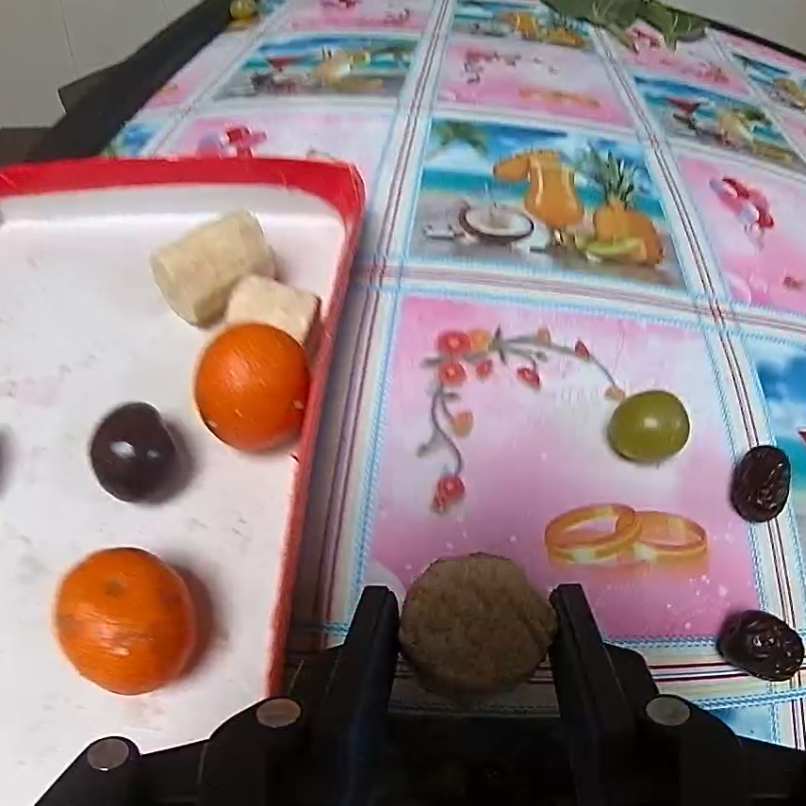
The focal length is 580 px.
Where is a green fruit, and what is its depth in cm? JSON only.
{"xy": [649, 423], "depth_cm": 17.8}
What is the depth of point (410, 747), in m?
0.137
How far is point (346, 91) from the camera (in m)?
0.308
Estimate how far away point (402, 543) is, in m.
0.167
